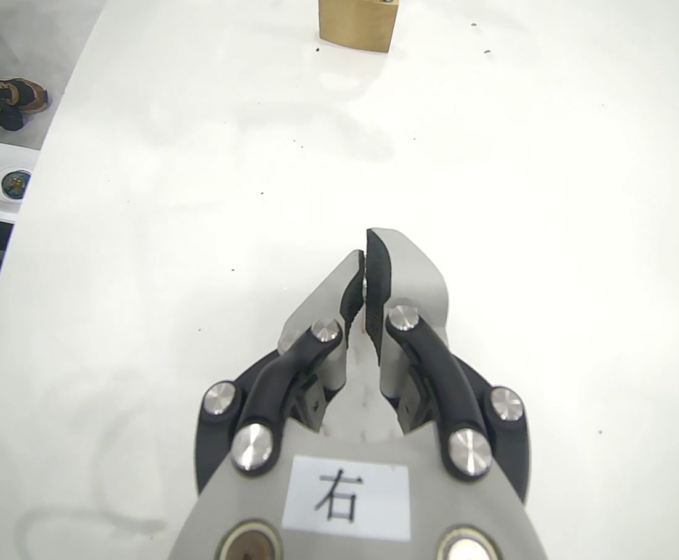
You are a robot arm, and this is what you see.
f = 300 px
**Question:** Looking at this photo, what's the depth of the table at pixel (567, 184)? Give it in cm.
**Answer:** approximately 16.2 cm

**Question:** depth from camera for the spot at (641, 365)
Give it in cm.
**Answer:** approximately 15.1 cm

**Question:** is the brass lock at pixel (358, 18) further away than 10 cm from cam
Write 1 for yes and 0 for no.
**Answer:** 1

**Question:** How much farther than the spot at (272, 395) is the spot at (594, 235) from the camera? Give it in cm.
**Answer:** approximately 8.8 cm

